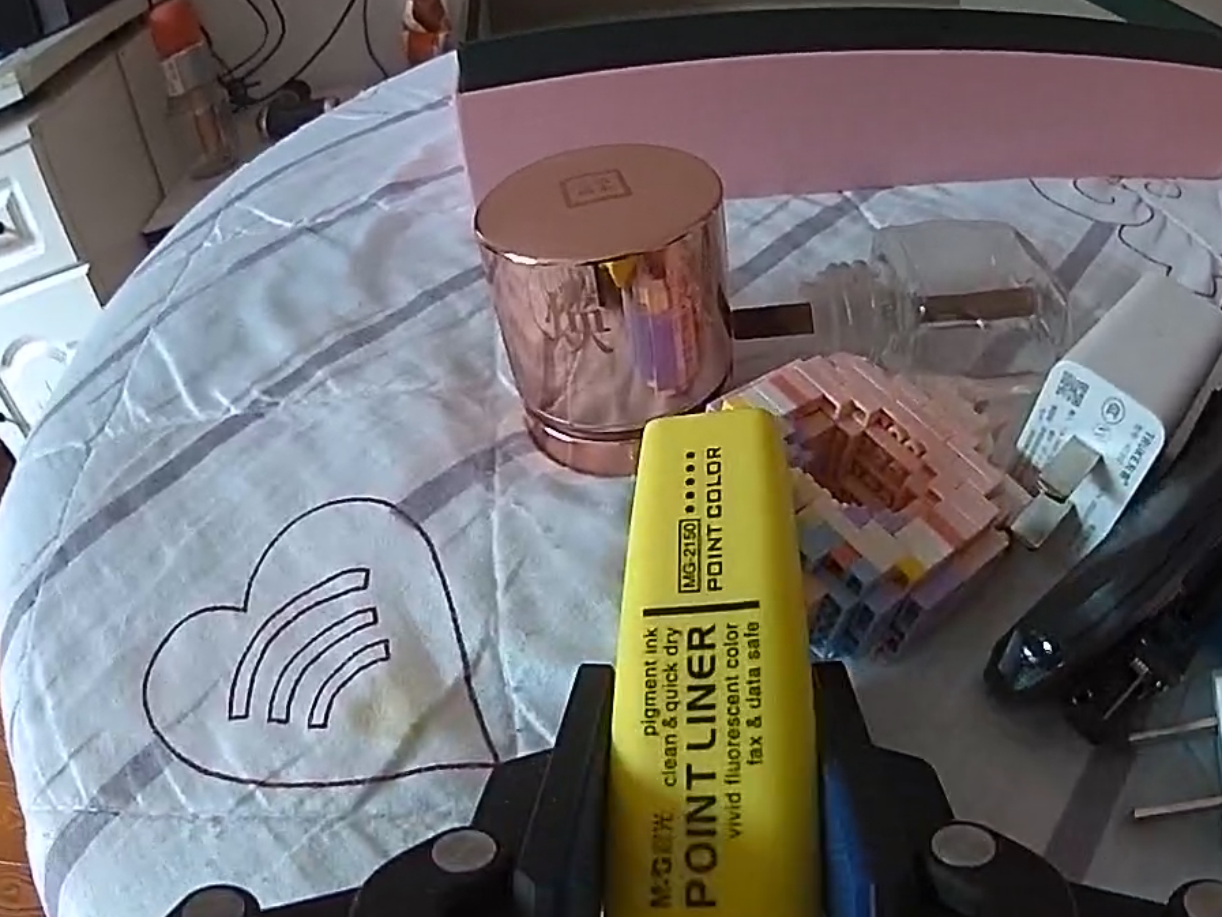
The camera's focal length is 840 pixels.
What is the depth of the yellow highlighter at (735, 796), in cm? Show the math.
True span: about 2.2 cm
Edge pixels: (611, 801), (817, 794)
Span in the image = sqrt((817 - 611)^2 + (801 - 794)^2) = 206 px
Distance = focal length * true span / span in the image = 840 * 2.2 / 206 = 9.0 cm
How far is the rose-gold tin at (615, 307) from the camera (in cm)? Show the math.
True span: about 4.3 cm
Edge pixels: (498, 334), (726, 283)
Span in the image = sqrt((726 - 498)^2 + (334 - 283)^2) = 234 px
Distance = focal length * true span / span in the image = 840 * 4.3 / 234 = 15.4 cm
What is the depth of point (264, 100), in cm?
111.7
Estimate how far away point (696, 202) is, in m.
0.14
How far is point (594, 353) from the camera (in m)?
0.15
